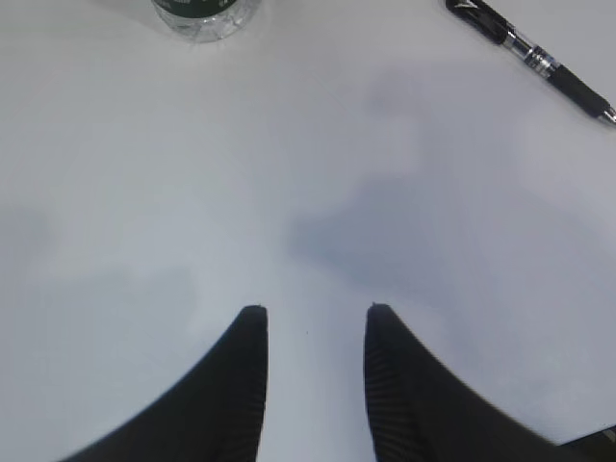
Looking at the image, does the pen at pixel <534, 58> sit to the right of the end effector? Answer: Yep
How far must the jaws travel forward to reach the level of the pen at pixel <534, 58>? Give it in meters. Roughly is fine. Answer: 0.21 meters
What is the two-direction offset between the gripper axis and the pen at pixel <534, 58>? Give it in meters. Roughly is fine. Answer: Right: 0.14 meters, up: 0.06 meters
